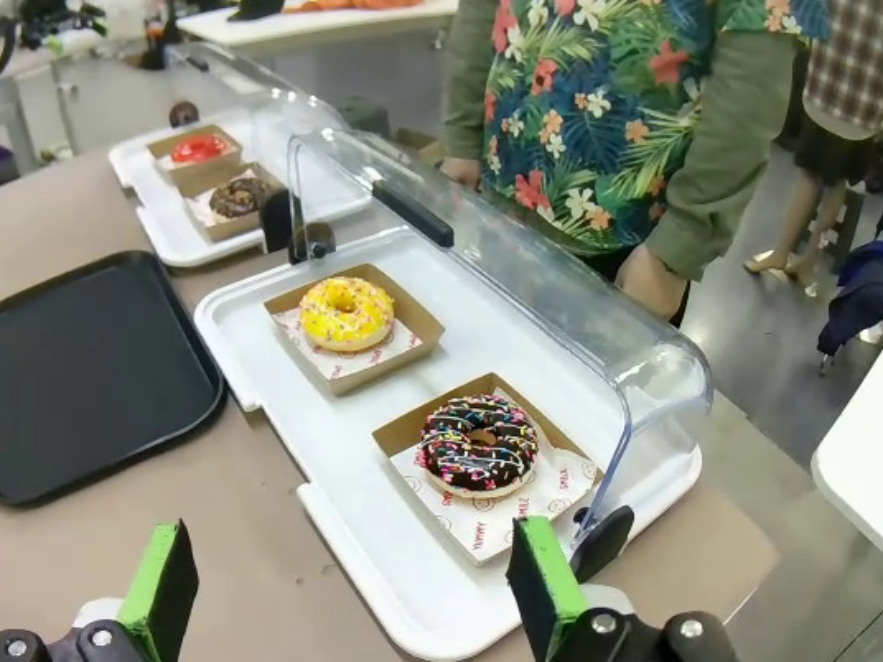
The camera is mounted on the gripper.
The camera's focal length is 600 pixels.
Which direction, right or left, gets the white paper liner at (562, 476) over to the cardboard box at (196, 188)?
left
what move in the camera's directions, left/right, up/down and forward/back, gets the donut at (467, 465) to where the cardboard box at (196, 188) is? Give it in centimeters. Positive means left and up and forward.
[+34.9, +32.6, +41.4]
To end up at the black tray at (94, 369), should the white paper liner be nudged left or right?
left
Does the donut come in narrower than 13 centimeters?
yes
In terms of distance from the camera, is the cardboard box at (196, 188) closer or farther than the white paper liner?
farther
